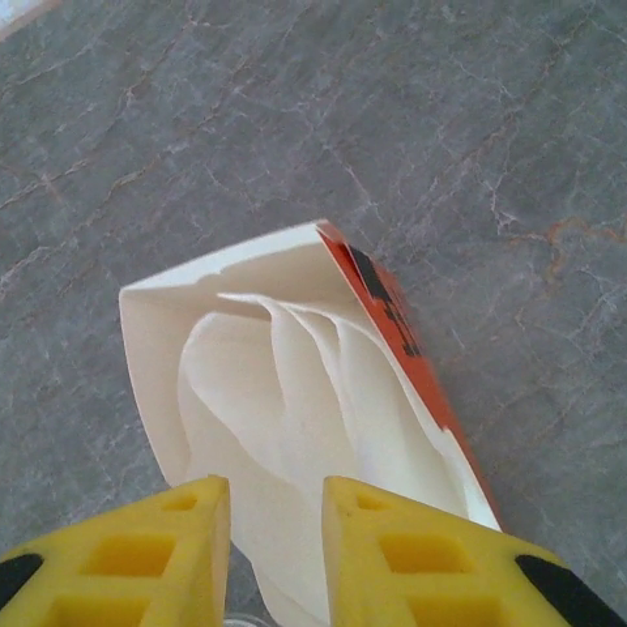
* **gripper advance to level with the white coffee filter at x=271, y=392 (inches):** 1.5
